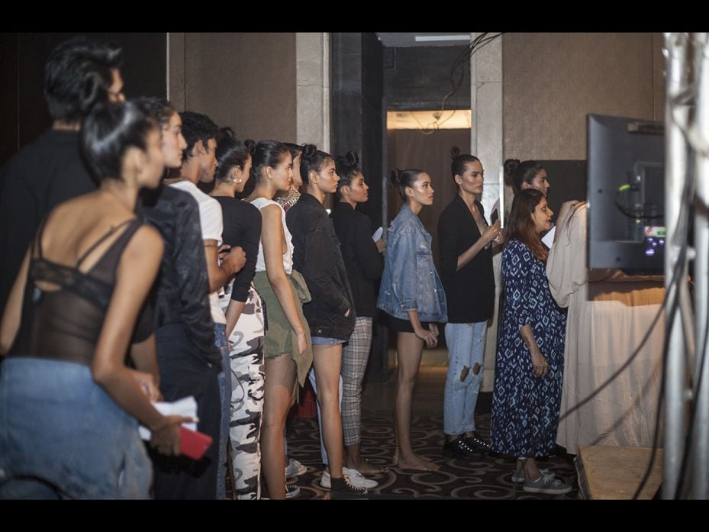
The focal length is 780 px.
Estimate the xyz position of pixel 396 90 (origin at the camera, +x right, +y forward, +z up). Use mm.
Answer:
(427, 7980, 1785)

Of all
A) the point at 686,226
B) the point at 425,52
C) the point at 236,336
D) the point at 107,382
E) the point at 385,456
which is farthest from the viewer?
the point at 425,52

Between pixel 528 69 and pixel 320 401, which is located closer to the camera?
pixel 320 401

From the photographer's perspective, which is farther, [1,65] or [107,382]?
[1,65]

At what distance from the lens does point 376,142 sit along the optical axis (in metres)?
7.64

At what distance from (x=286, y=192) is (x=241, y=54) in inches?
96.6

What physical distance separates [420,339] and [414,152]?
5082 mm

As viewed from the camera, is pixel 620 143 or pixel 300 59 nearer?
pixel 620 143

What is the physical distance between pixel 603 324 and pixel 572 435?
2.03 feet

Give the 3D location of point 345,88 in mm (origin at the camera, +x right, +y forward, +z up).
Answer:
(-77, 6590, 1486)

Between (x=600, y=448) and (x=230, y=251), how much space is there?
169 cm

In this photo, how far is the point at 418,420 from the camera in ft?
19.0

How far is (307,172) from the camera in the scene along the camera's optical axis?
4.01 metres

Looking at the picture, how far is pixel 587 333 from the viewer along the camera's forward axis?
4058mm

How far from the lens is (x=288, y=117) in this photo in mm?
6418

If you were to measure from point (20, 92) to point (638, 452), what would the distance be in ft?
14.6

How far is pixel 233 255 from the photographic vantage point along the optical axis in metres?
2.79

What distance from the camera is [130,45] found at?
5751 mm

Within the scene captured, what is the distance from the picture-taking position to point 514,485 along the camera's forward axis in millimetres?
4089

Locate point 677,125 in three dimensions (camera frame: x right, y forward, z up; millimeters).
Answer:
(877, 2132, 382)

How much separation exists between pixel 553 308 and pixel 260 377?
183cm

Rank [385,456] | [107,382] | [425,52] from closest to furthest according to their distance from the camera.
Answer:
[107,382], [385,456], [425,52]

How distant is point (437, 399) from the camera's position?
21.6 feet
